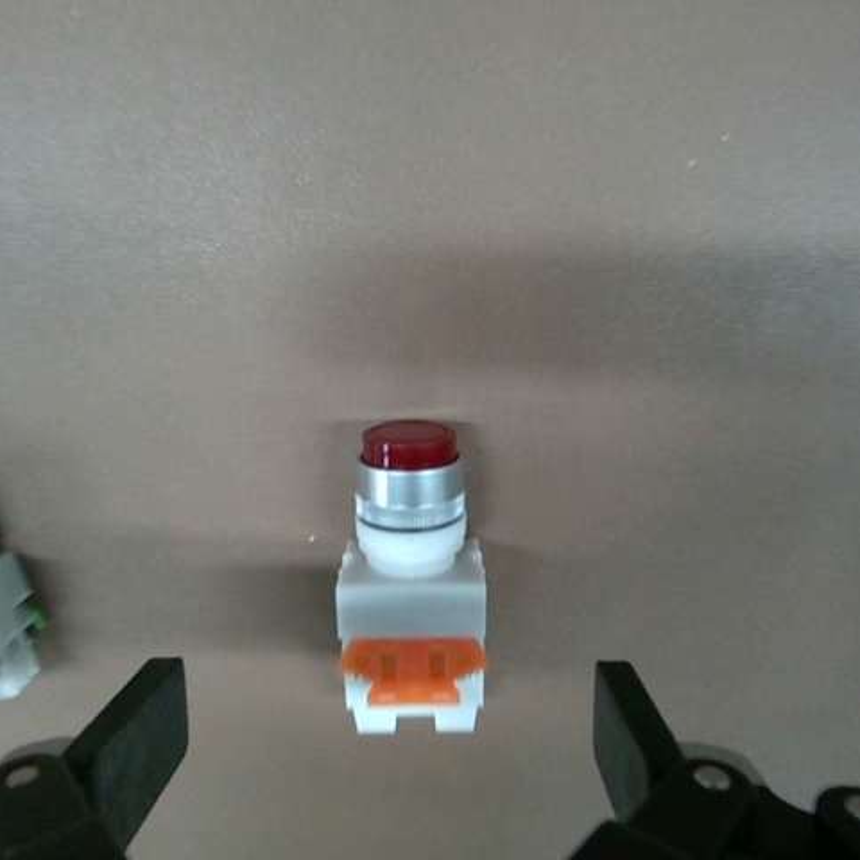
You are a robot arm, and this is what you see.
Prompt: Estimate the distance between the fingertips and the red button at [405, 447].
(A) 1.6 cm
(B) 11.8 cm
(C) 6.0 cm
(D) 3.1 cm
Response: C

